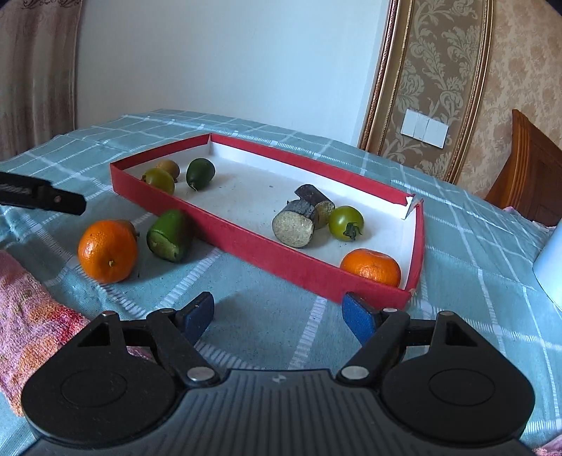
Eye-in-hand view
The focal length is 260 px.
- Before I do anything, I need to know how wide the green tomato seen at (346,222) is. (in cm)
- 3.3 cm.
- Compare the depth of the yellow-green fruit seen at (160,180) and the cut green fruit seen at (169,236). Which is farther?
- The yellow-green fruit.
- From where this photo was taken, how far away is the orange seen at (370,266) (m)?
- 0.171 m.
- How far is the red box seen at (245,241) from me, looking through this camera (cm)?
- 18.7 cm.
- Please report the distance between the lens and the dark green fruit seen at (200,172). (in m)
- 0.275 m.
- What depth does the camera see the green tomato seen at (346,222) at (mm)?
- 232 mm.
